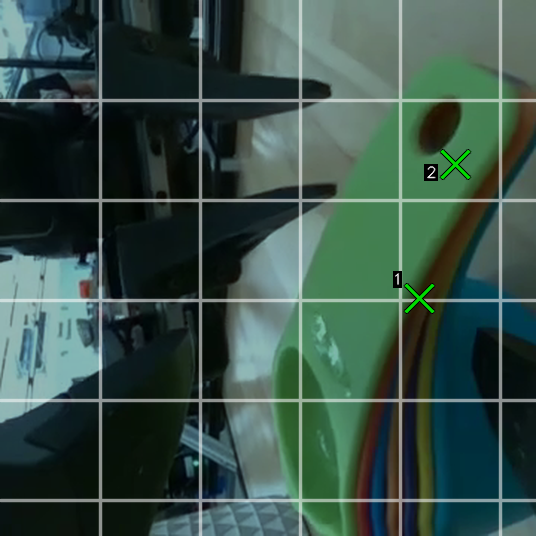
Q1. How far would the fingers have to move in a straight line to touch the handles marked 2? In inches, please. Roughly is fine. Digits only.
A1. 2

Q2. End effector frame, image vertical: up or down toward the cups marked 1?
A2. up

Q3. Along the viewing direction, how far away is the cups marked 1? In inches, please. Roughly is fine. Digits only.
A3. 3

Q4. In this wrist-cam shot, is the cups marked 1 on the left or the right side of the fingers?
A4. right

